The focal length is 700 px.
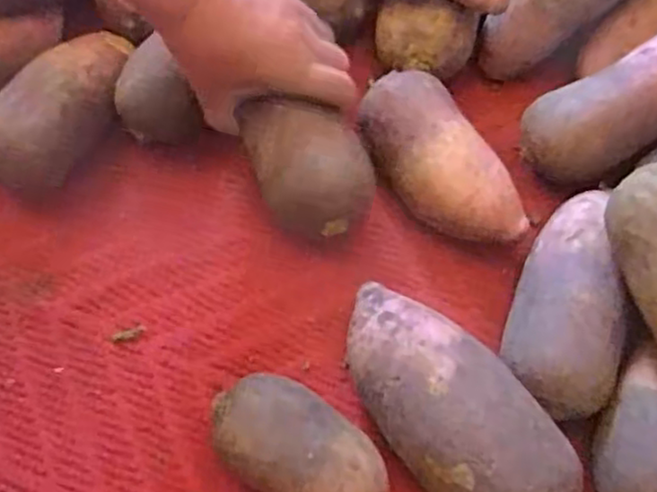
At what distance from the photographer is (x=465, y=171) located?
0.47 meters

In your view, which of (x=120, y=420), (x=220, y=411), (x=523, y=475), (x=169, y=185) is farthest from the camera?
(x=169, y=185)

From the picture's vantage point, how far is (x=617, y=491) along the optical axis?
38.6cm

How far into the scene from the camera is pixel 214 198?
0.51 meters

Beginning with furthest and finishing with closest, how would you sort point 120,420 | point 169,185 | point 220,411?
point 169,185 > point 120,420 > point 220,411

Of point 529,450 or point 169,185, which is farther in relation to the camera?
point 169,185

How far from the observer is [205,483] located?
0.43 metres

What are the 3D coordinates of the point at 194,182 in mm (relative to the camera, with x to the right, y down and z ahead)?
(-98, -47, 510)

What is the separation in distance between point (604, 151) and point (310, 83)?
21.0 centimetres

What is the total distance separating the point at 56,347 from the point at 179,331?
8.2 centimetres

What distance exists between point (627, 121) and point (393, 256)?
18.2cm

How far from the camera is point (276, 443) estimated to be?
0.39 meters

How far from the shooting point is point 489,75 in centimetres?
57.4

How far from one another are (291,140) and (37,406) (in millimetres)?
237

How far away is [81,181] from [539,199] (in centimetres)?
33.9

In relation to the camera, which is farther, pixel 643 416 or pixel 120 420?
pixel 120 420

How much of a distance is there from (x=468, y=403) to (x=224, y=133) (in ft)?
0.86

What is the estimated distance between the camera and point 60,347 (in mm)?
467

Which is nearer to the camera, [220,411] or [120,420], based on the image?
[220,411]

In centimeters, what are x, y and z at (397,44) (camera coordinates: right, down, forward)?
(5.1, -15.2, 52.6)

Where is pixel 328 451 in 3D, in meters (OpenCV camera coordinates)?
(0.000, 0.113, 0.387)

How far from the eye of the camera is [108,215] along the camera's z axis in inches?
19.83

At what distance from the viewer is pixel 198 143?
0.52m
